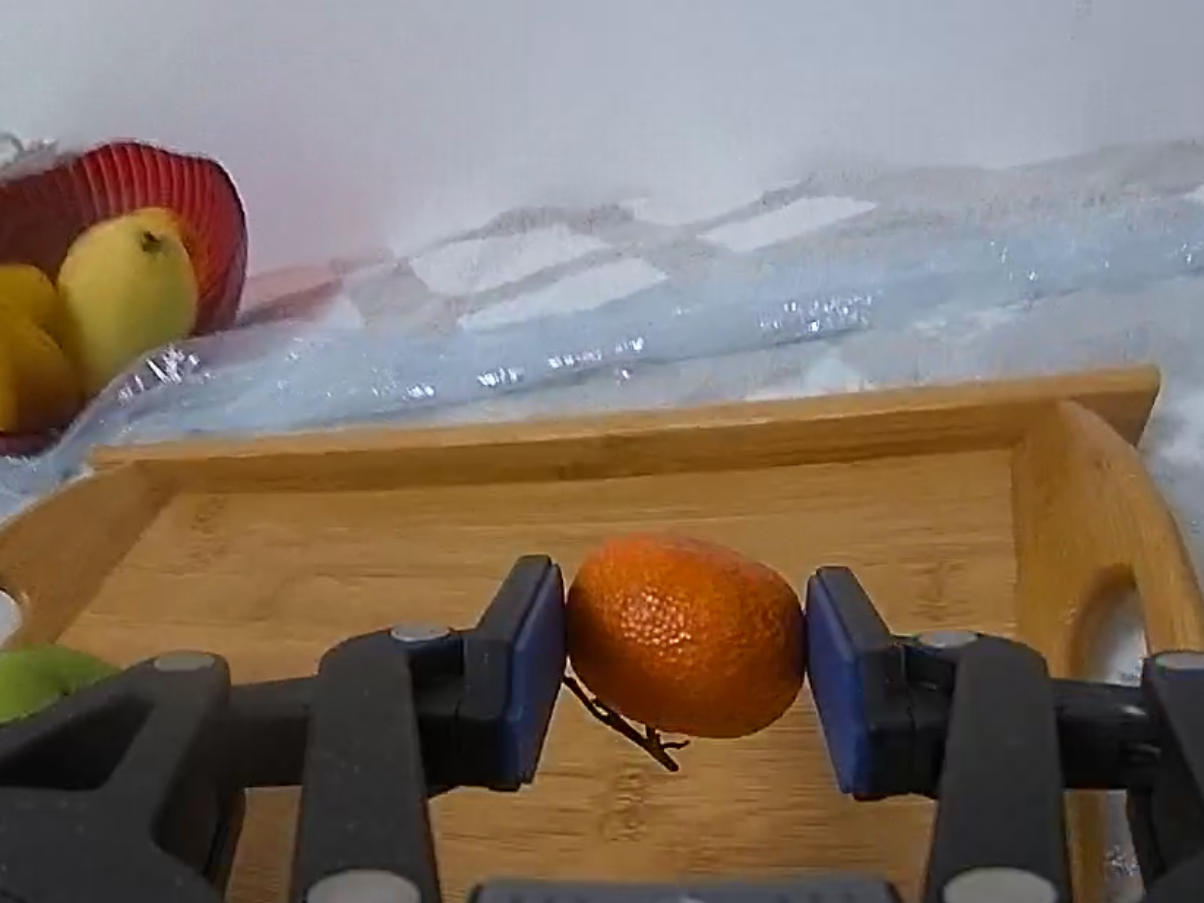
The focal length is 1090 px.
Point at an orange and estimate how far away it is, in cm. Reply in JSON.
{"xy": [686, 635], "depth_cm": 12.9}
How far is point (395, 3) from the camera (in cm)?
64.7
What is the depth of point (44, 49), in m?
0.699
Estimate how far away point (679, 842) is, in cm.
20.7
